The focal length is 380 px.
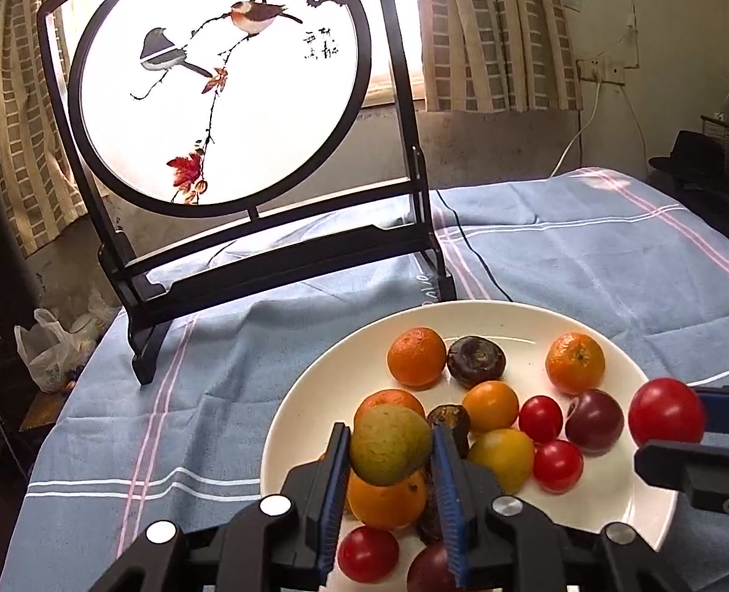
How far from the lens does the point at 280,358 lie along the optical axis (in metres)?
0.34

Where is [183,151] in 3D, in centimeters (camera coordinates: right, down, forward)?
(-17.5, -14.4, 31.8)

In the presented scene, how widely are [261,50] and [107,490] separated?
0.41 meters

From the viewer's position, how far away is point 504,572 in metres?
0.06

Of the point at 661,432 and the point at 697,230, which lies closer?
the point at 661,432

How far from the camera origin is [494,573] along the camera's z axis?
0.187 ft

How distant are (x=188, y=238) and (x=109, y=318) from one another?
2.895 feet

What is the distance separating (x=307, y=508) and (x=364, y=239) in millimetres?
345

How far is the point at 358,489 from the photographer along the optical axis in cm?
16.0

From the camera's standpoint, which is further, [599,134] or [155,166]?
[599,134]

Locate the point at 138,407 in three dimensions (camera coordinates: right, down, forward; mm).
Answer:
(-232, 105, 323)

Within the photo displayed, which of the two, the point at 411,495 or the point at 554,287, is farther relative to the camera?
the point at 554,287

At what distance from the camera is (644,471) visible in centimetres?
8.5

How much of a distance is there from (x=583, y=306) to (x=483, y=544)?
31.7 cm

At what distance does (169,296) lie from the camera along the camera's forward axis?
1.308 feet

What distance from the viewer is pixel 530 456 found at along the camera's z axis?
0.18 m

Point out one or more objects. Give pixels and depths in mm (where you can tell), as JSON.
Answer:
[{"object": "striped blue tablecloth", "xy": [641, 258], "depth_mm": 363}, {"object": "red tomato", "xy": [666, 412], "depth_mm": 86}, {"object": "white plate", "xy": [629, 491], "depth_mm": 158}, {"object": "black-framed round bird screen", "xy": [222, 80], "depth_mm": 295}, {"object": "yellow-green fruit", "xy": [388, 445], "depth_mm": 101}, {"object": "cable", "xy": [475, 258]}]

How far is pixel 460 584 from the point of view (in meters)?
0.06
